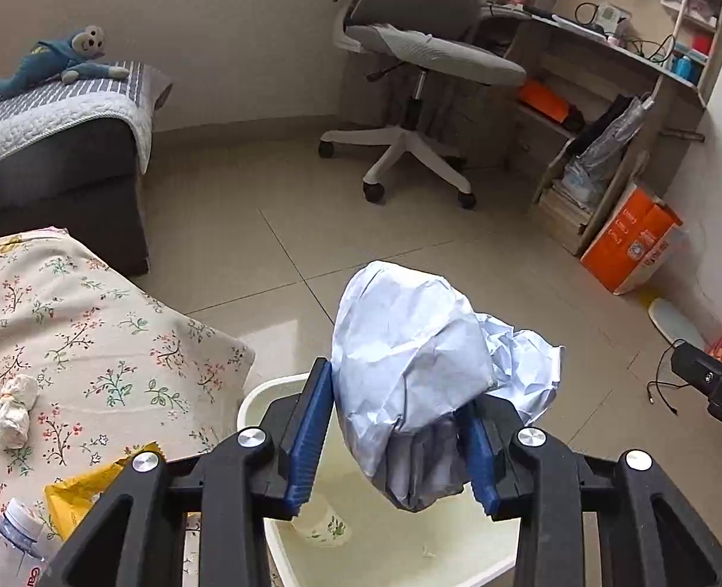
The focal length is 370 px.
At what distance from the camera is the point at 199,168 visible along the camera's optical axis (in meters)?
1.033

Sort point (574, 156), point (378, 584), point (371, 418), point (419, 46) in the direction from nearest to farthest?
point (371, 418) → point (378, 584) → point (419, 46) → point (574, 156)

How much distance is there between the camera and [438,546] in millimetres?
388

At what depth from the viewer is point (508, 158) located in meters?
1.505

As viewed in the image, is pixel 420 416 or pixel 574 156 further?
pixel 574 156

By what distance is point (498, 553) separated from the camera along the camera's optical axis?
260 mm

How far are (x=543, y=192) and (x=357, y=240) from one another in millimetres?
700

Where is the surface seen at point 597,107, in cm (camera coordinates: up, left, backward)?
(71.4, -89.6, -105.3)

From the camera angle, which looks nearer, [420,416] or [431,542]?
[420,416]

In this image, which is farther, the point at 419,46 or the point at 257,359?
the point at 419,46

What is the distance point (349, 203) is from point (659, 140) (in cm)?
111.4

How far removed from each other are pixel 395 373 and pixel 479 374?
21 millimetres

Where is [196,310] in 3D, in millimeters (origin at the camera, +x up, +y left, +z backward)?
(-35, 320, -659)

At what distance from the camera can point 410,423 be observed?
8.8 centimetres

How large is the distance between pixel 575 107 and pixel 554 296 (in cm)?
79.7

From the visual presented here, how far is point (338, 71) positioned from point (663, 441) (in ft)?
5.079

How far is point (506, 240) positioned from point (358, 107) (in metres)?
0.744

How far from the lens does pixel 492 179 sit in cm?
137.0

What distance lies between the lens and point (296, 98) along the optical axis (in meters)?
1.201

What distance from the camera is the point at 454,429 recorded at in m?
0.097

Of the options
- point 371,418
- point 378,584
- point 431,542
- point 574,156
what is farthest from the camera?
point 574,156

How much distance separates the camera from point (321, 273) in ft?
2.608

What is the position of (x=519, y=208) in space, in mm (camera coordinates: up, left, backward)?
(314, -582, -1233)
